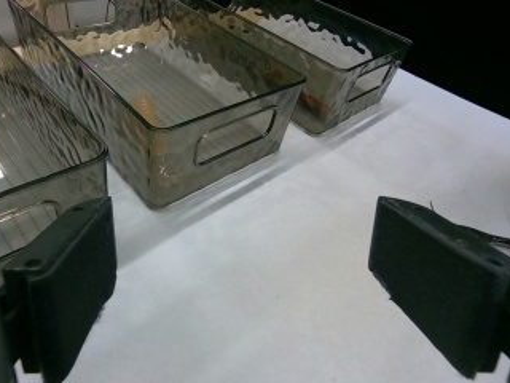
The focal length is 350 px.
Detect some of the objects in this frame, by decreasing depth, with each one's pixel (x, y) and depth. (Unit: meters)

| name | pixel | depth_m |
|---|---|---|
| clear gray plastic bin | [348, 63] | 0.458 |
| clear gray plastic bin | [179, 104] | 0.368 |

